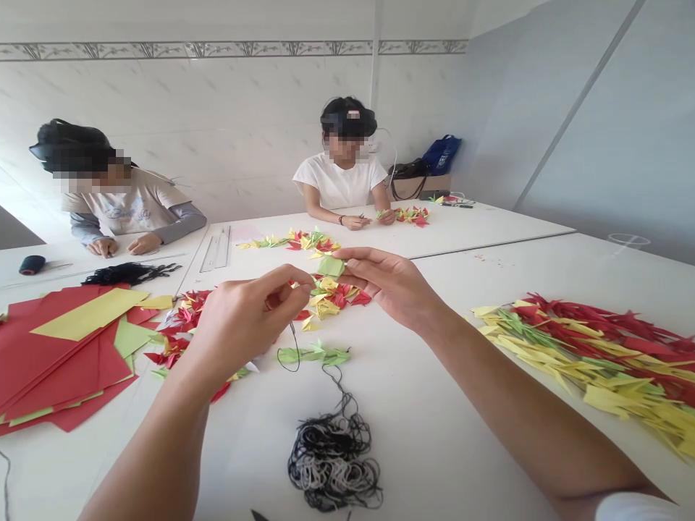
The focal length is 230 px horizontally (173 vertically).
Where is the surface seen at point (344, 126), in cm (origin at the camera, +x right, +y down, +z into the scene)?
(-1.3, -60.9, 79.3)

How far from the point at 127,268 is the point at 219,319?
66.5 centimetres

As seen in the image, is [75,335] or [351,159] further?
[351,159]

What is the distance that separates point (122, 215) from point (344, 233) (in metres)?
0.941

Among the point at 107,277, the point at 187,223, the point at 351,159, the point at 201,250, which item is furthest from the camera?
the point at 351,159

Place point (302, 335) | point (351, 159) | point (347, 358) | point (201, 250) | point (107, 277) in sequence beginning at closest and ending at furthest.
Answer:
point (347, 358)
point (302, 335)
point (107, 277)
point (201, 250)
point (351, 159)

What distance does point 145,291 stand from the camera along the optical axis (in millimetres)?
537

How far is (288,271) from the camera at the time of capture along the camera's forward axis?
0.647ft

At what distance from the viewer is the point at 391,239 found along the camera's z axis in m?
0.785

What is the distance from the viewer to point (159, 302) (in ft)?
1.623

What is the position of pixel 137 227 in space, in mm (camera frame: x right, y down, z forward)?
(-930, -196, 913)

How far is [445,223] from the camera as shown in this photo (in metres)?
0.911

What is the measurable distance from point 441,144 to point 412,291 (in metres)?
2.138

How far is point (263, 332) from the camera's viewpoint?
0.179 m

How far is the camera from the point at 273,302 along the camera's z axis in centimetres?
22.1

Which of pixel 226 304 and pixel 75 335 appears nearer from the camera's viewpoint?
pixel 226 304

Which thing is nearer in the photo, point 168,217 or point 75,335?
point 75,335

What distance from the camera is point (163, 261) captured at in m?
0.678

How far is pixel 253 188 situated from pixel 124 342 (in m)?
1.805

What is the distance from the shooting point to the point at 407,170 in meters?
2.007

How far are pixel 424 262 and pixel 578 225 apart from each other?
142.8cm

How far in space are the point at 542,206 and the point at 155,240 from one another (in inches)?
80.21

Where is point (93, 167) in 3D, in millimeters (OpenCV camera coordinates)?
(-907, -441, 718)
